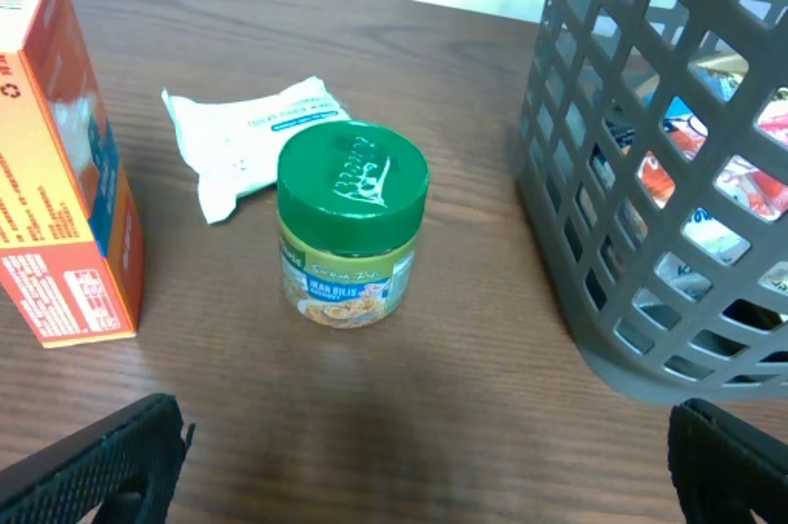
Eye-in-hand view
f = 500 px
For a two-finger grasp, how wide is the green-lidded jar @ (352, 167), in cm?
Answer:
6.0 cm
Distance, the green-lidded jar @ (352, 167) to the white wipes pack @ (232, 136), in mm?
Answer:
113 mm
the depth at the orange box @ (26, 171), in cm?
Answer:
16.0 cm
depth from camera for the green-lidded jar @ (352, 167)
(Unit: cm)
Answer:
21.5 cm
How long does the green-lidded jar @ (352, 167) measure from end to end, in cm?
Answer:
9.9 cm
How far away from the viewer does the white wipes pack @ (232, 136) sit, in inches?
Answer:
11.3 in
